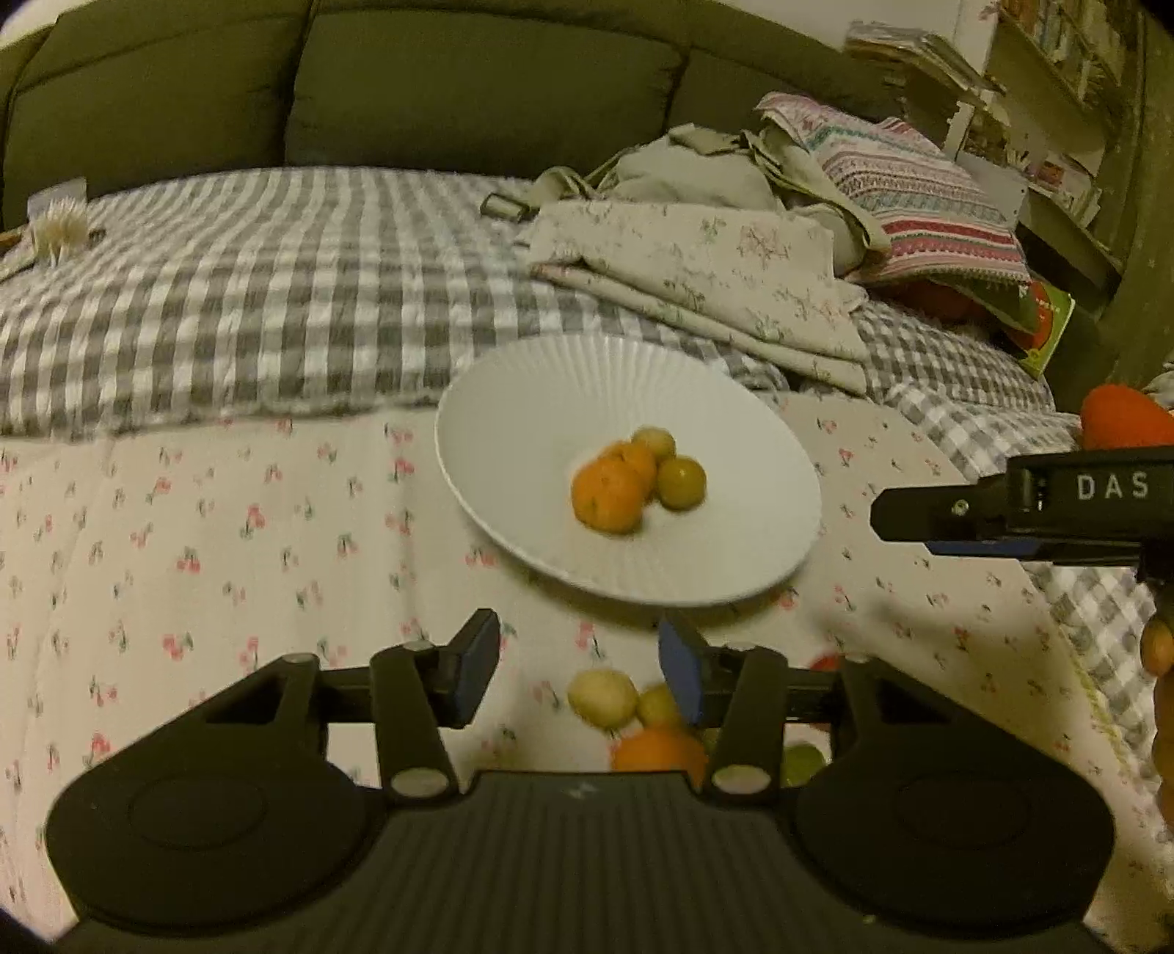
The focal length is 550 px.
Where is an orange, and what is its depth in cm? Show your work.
Position in the image: (605, 492)
Endpoints: (600, 530), (615, 457)
Size in the image = √((615 − 600)² + (530 − 457)²) = 75 px
True size ≈ 3.6 cm
Depth = focal length × true size ÷ size in the image = 550 × 3.6 ÷ 75 = 26.4 cm
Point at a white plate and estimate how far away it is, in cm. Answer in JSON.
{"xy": [536, 409], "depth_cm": 31.9}
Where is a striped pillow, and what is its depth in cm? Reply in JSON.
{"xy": [947, 233], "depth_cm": 48.1}
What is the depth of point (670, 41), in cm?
62.8
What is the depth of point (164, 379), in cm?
26.4
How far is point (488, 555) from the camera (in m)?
0.262
